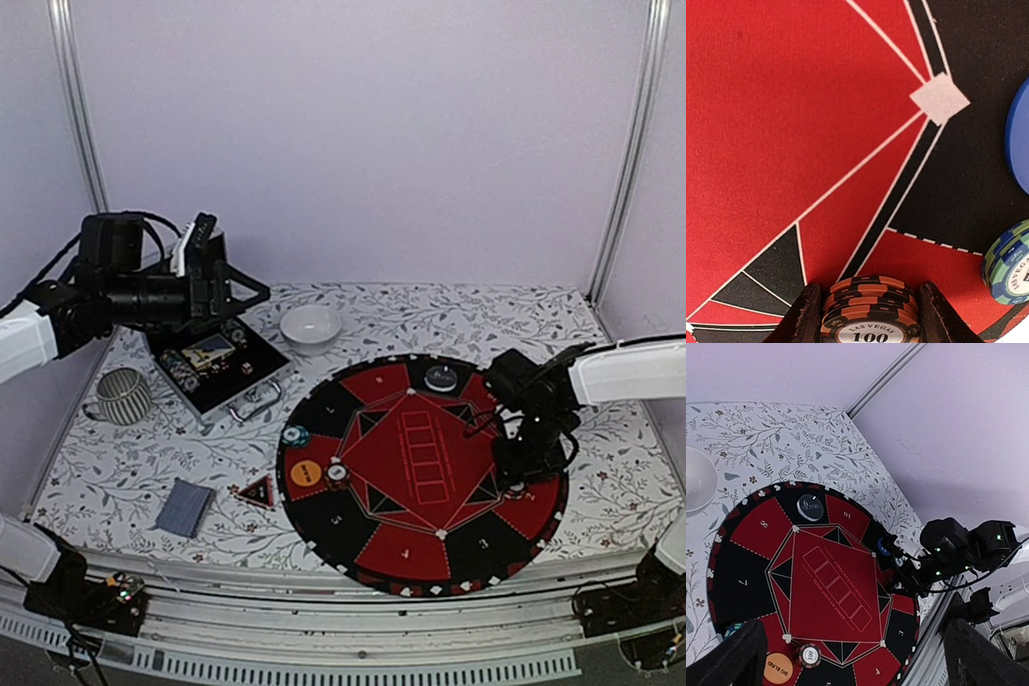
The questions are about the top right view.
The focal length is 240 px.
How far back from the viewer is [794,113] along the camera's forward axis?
0.219ft

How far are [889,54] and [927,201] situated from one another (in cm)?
4.6

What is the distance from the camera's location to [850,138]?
0.07 meters

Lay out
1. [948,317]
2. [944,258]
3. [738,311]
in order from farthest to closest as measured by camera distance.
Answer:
[738,311] > [944,258] > [948,317]

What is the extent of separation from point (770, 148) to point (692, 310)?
0.13m

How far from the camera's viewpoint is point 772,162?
0.238 ft

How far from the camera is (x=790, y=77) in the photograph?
0.06 metres

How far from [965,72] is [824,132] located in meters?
0.04

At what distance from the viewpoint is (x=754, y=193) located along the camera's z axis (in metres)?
0.08

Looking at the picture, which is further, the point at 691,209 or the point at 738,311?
the point at 738,311

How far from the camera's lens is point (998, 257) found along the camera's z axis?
0.07 m

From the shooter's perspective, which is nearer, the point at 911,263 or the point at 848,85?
the point at 848,85

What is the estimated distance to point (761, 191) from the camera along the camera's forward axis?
0.08 metres

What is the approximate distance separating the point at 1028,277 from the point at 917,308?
0.04m

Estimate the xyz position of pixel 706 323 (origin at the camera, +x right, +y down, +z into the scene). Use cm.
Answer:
(-9.9, 9.8, 11.5)

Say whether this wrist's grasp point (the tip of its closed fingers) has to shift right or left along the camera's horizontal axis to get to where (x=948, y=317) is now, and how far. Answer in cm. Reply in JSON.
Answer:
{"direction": "right", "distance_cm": 2.3}

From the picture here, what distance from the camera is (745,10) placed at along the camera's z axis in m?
0.06

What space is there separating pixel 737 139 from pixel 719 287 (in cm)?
7.9

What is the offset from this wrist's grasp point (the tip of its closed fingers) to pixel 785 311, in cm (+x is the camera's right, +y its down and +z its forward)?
(-4.1, 1.5, 0.7)

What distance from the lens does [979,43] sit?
57mm

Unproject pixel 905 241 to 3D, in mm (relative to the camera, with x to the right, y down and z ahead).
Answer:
(16, 25, 81)

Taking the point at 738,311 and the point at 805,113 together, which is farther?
the point at 738,311

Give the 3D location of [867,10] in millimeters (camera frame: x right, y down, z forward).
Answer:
(2, -43, 55)

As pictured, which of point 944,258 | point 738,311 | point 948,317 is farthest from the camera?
point 738,311

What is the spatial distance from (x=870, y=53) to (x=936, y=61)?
18mm

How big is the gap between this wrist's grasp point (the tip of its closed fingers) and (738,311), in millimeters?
73

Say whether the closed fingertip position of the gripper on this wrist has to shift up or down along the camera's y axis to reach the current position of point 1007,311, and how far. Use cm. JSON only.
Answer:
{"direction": "down", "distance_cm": 2.4}
